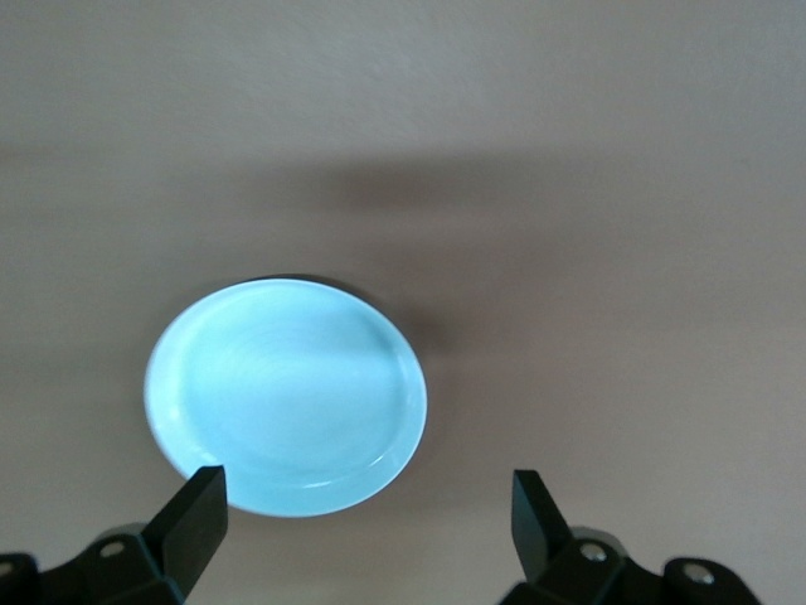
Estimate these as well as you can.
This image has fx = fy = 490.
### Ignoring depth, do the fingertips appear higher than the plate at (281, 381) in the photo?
no

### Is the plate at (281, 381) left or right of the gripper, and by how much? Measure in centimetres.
left: 7.5

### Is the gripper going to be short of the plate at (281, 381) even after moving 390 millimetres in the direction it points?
no

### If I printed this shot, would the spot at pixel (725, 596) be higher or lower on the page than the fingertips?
lower

